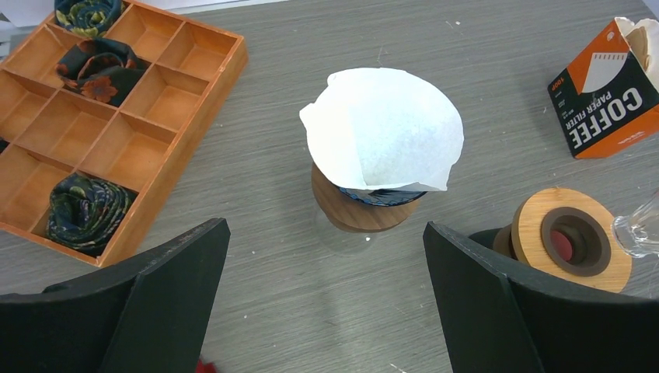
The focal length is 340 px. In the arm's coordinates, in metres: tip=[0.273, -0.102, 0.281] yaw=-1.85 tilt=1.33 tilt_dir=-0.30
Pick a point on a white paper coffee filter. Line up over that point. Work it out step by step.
White paper coffee filter: at (385, 127)
Where the gripper would land: (310, 305)
Error right in the image ≈ 0.054 m
Error up in the image ≈ 0.113 m
Image right, in the arm's axes = (cos(yaw), sin(yaw)) = (cos(-1.85), sin(-1.85)) = (-0.276, -0.961)
Image up, in the arm's axes = (-sin(yaw), cos(yaw)) = (0.961, -0.276)
Move = error right × image right + error up × image up = 0.054 × (-0.276, -0.961) + 0.113 × (0.961, -0.276) = (0.094, -0.083) m
New position = tip + move = (0.273, -0.102) + (0.094, -0.083) = (0.367, -0.185) m
Length of the move = √(0.094² + (-0.083)²) = 0.125 m
Already lined up (within 0.02 m)? 0.125 ≥ 0.02, so no
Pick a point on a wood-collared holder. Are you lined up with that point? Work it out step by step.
Wood-collared holder: at (353, 214)
Where the gripper would land: (310, 305)
Error right in the image ≈ 0.032 m
Error up in the image ≈ 0.054 m
Image right, in the arm's axes = (cos(yaw), sin(yaw)) = (cos(-1.85), sin(-1.85)) = (-0.276, -0.961)
Image up, in the arm's axes = (-sin(yaw), cos(yaw)) = (0.961, -0.276)
Move = error right × image right + error up × image up = 0.032 × (-0.276, -0.961) + 0.054 × (0.961, -0.276) = (0.043, -0.046) m
New position = tip + move = (0.273, -0.102) + (0.043, -0.046) = (0.316, -0.148) m
Length of the move = √(0.043² + (-0.046)²) = 0.063 m
Lined up (within 0.02 m)? 0.063 ≥ 0.02, so no
